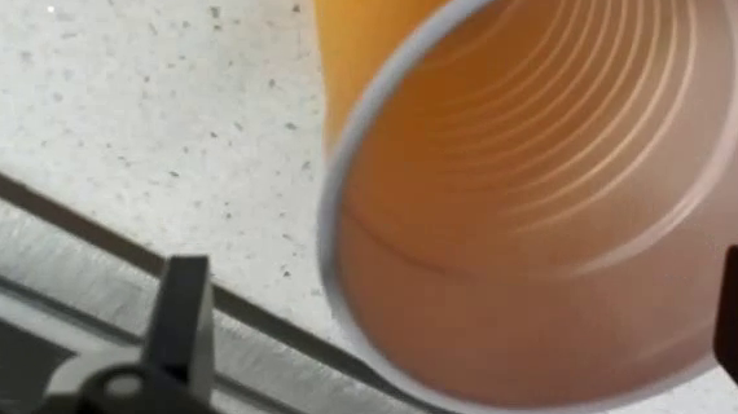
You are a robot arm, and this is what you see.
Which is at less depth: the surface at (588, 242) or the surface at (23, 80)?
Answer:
the surface at (588, 242)
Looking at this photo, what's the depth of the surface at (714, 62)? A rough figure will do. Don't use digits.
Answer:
nineteen centimetres
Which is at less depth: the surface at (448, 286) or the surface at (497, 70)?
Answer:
the surface at (448, 286)
